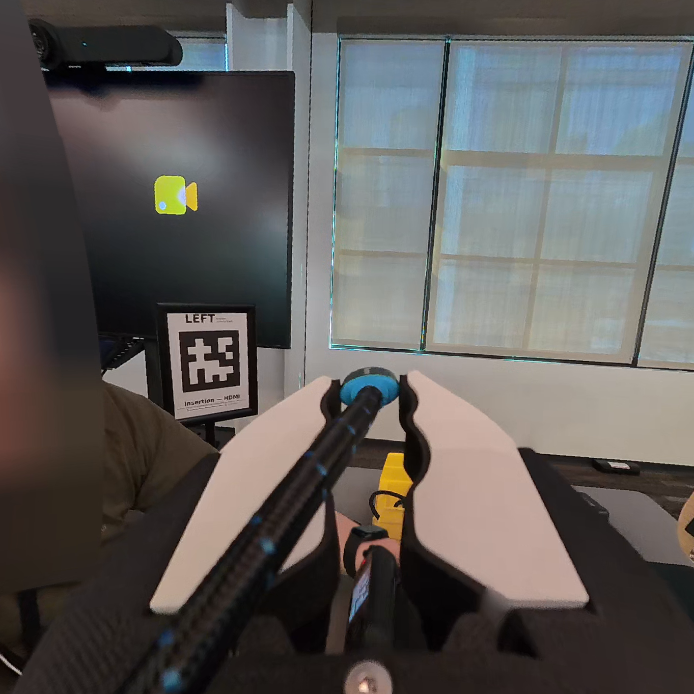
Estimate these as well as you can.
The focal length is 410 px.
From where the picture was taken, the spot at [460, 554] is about 6.5 cm away.
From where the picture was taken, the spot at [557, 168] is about 287.8 cm away.
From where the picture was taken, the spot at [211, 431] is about 110.3 cm away.
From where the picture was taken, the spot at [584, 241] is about 287.4 cm away.
